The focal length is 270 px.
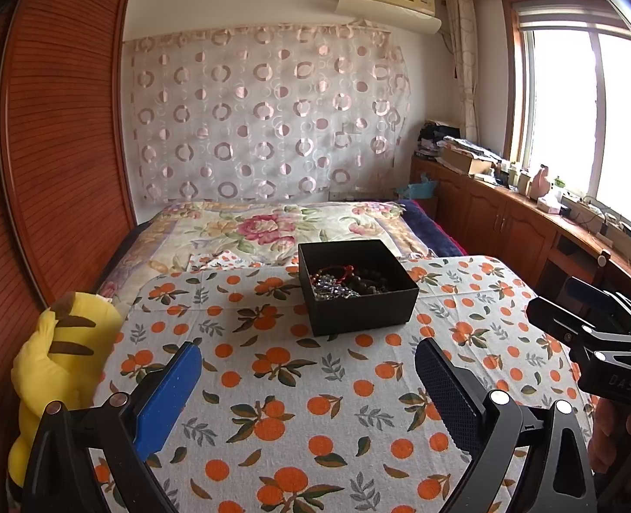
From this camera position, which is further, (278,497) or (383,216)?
(383,216)

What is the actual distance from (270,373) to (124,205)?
122.5 cm

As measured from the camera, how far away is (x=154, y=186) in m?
1.875

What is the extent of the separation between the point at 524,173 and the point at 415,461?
1.863 meters

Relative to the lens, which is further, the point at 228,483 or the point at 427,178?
the point at 427,178

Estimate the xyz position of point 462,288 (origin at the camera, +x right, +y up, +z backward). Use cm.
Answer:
(24.2, -5.0, -39.1)

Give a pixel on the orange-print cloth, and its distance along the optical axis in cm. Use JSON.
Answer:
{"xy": [292, 389], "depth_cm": 24.0}

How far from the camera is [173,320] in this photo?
0.308 metres

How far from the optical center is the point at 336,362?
0.891 feet

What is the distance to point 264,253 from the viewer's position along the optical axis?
1018mm

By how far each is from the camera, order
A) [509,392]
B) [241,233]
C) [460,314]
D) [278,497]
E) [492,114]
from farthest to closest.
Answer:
[492,114], [241,233], [460,314], [509,392], [278,497]

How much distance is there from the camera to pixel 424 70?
1.790m

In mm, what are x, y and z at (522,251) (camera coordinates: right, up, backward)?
(1141, 40, -1151)

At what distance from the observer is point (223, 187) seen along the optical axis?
202.4 cm

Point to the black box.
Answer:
(358, 285)

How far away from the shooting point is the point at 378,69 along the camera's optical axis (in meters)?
1.741

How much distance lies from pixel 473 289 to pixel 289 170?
1906 millimetres

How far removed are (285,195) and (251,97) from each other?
2.822 feet

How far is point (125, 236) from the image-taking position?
3.395 ft
